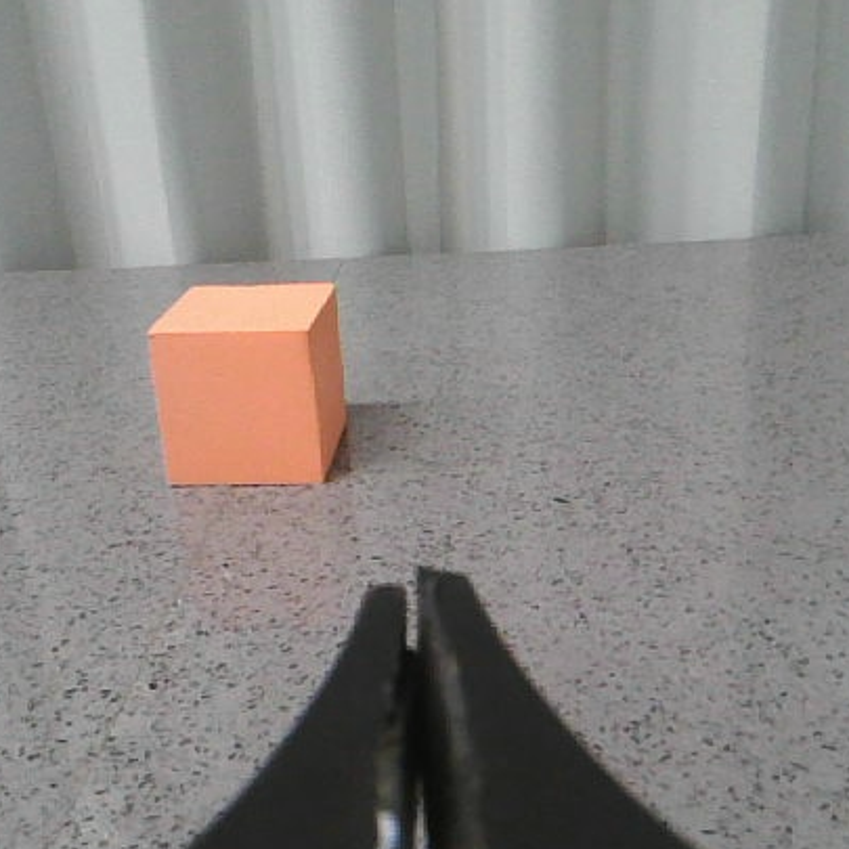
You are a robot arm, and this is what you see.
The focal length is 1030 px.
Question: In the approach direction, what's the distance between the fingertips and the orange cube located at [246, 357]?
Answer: 0.253 m

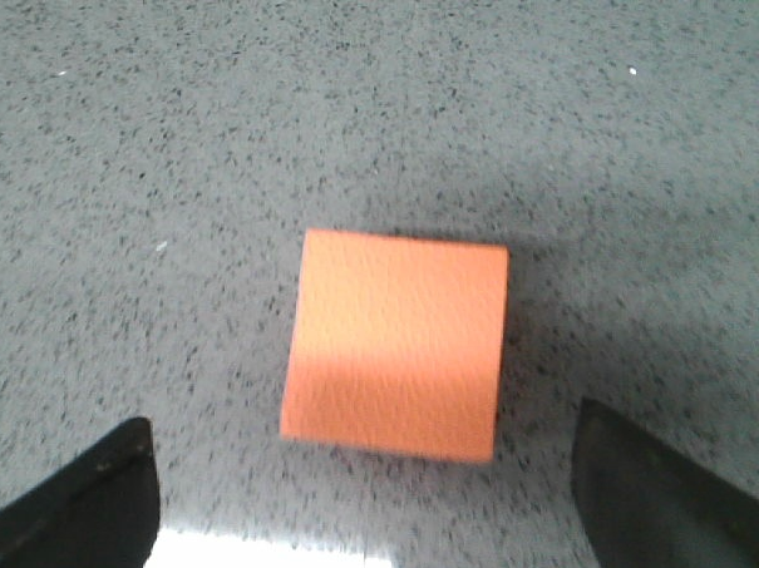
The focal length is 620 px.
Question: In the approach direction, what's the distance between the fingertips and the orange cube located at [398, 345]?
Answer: 0.063 m

